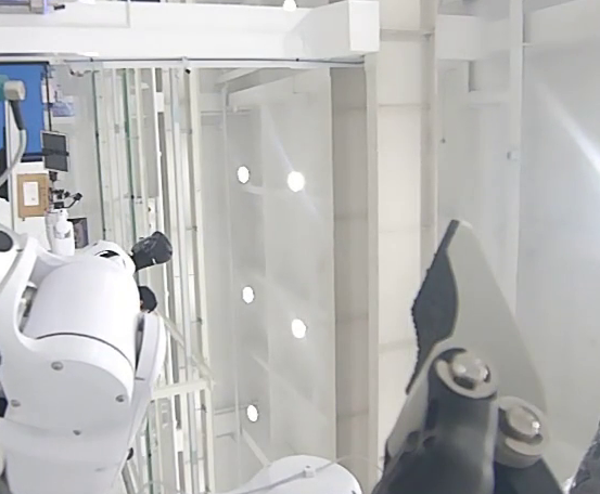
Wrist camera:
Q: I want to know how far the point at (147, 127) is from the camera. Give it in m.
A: Looks like 5.92 m.
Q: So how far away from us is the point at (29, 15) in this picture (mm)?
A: Maybe 3858 mm.
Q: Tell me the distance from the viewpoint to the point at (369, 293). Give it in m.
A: It's 5.01 m away.
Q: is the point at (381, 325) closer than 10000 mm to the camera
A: Yes
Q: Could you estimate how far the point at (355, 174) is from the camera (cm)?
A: Maybe 506 cm.
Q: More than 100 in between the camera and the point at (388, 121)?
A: Yes
